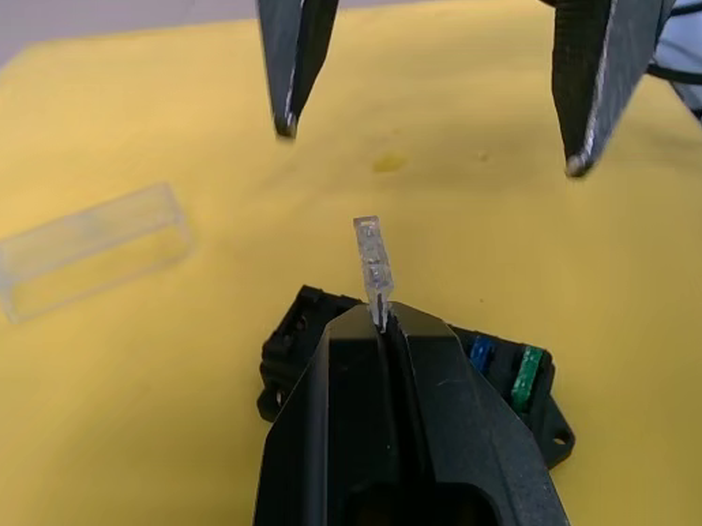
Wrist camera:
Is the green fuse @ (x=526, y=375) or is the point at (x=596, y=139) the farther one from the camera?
The green fuse @ (x=526, y=375) is the more distant one.
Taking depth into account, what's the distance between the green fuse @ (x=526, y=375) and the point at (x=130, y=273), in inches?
Roughly 7.0 inches in a straight line.
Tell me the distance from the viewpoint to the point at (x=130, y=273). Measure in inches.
Estimated at 9.5 inches.
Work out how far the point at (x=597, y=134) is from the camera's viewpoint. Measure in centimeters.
About 9.3 centimeters.
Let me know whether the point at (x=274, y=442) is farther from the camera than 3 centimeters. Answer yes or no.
Yes.
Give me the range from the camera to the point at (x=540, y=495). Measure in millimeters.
Maybe 60 millimeters.
